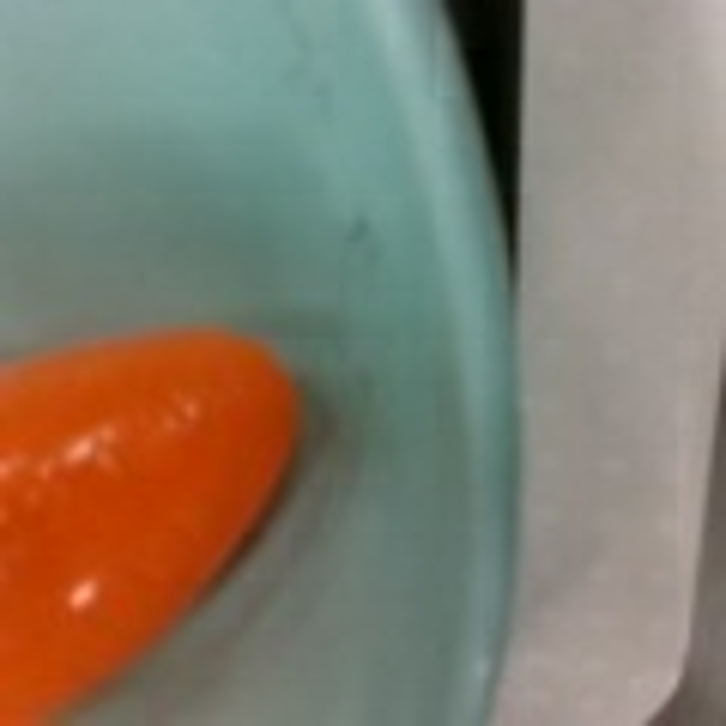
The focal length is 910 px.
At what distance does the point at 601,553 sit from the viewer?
9.8 centimetres

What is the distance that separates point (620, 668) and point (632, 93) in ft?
0.202

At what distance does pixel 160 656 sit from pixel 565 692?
0.150 feet

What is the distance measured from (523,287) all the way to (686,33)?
2.6cm

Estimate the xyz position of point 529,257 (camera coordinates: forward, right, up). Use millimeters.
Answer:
(88, 13, 13)

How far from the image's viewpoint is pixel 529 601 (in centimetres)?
10.1

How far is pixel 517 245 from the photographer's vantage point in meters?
0.089

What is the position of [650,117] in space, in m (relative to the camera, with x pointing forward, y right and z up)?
(0.082, 0.023, 0.024)

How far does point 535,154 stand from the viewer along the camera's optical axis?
85 mm

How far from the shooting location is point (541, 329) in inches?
3.55

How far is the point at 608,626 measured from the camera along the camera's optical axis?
0.332 ft

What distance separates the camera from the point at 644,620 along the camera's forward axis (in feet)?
0.330

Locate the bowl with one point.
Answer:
[390,499]

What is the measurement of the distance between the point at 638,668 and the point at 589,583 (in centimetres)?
1.2

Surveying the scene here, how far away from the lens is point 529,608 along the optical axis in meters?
0.102
